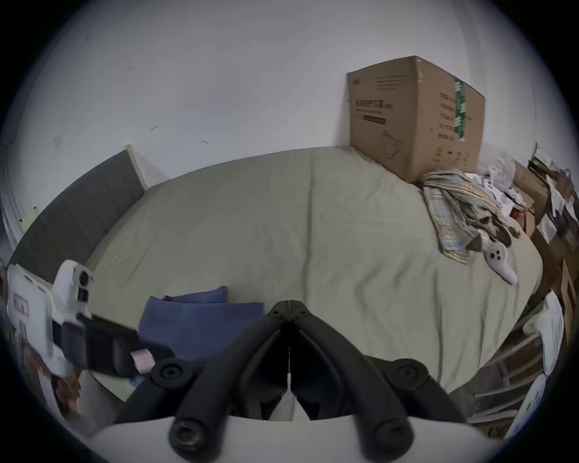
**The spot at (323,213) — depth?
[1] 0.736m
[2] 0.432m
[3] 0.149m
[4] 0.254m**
[2]

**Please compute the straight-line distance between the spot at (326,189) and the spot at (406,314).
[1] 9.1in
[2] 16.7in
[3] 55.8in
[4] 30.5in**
[2]

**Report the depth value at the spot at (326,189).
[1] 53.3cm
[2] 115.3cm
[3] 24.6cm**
[1]

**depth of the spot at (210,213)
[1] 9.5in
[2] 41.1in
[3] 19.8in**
[3]

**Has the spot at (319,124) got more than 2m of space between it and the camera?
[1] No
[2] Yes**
[1]

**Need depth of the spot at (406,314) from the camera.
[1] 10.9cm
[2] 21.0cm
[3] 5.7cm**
[2]

